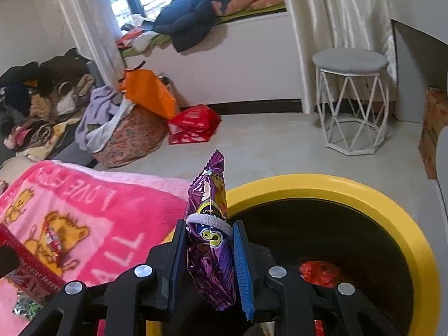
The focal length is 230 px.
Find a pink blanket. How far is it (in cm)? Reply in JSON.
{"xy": [106, 218], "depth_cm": 33.4}
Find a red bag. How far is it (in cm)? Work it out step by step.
Location: (196, 125)
Endpoints: (168, 125), (219, 122)
Size in pixels = sqrt((219 - 168)^2 + (125 - 122)^2) = 51 px
Actual size ≈ 35.6 cm
Distance = focal length * actual size / size in pixels = 230 * 35.6 / 51 = 160.5 cm
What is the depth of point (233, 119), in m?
1.57
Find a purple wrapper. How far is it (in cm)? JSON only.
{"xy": [210, 264], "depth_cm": 10.6}
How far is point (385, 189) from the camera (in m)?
0.73
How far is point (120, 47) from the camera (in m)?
1.64
